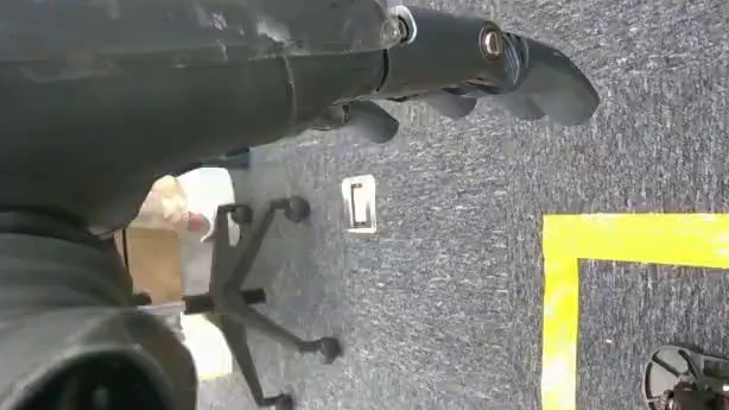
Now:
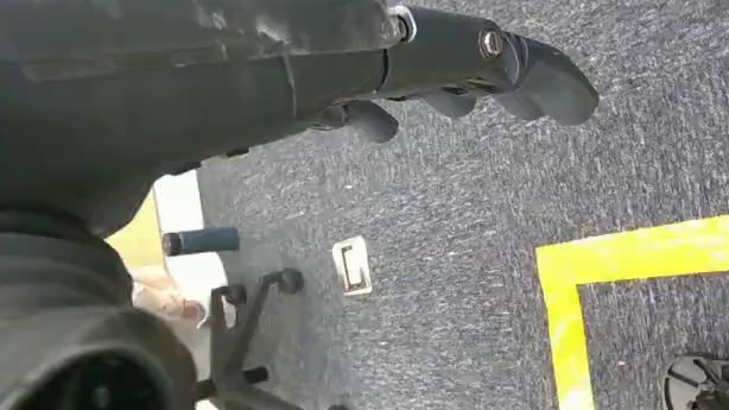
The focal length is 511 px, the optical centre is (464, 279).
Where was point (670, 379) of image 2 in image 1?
[653, 364]
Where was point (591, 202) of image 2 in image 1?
[606, 179]
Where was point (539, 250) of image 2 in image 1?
[547, 218]
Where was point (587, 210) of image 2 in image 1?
[600, 186]
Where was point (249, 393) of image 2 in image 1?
[246, 313]
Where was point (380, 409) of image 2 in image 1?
[369, 347]
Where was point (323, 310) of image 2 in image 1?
[326, 243]
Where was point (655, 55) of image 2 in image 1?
[698, 36]
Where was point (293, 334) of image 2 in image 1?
[294, 262]
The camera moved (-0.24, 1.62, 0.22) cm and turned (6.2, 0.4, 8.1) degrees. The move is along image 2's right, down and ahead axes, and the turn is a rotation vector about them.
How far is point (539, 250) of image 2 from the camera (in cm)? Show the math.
Match in image 1: (547, 218)
Lens distortion: small
Without the rotation = (547, 218) rotated by (-6.2, -0.4, -8.1) degrees = (537, 263)
Parallax in y = 263 - 250 = 13 px
Pixels from centre = 263 - 279 = -16 px
Depth = (focal length * move down - pixels from centre * move ahead) / parallax = (511 * 1.62 - (-16) * 0.22) / 13 = (827.82 - (-3.52)) / 13 = 831.34 / 13 = 63.9 cm
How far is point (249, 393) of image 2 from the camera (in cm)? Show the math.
Match in image 1: (246, 313)
Lens distortion: small
Without the rotation = (246, 313) rotated by (-6.2, -0.4, -8.1) degrees = (249, 401)
Parallax in y = 401 - 393 = 8 px, too small to triangulate
Depth ~ 106.1 cm
